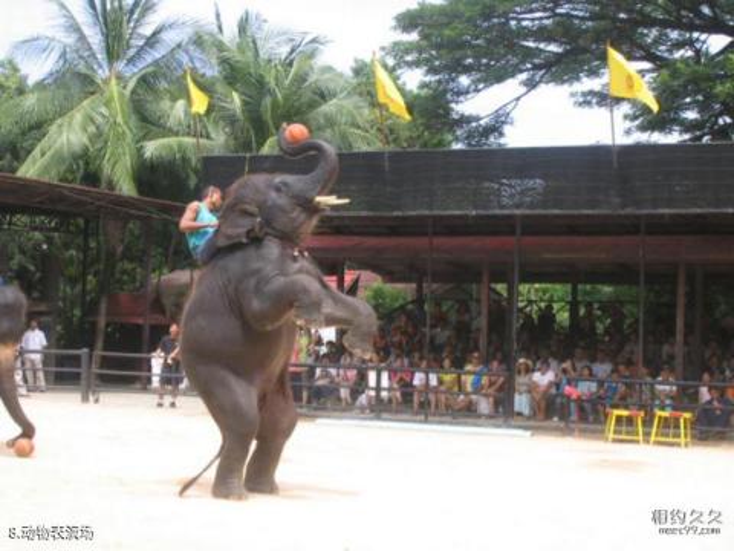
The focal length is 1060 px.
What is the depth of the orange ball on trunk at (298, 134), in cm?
755.5
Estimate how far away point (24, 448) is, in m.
9.359
